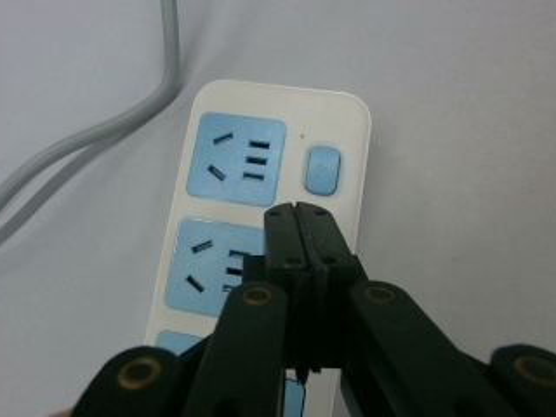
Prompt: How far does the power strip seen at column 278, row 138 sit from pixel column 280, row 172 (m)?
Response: approx. 0.014 metres

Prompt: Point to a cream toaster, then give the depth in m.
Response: This image doesn't seem to have a cream toaster in it.

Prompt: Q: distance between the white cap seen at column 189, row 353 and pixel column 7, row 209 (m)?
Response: I don't see a white cap.

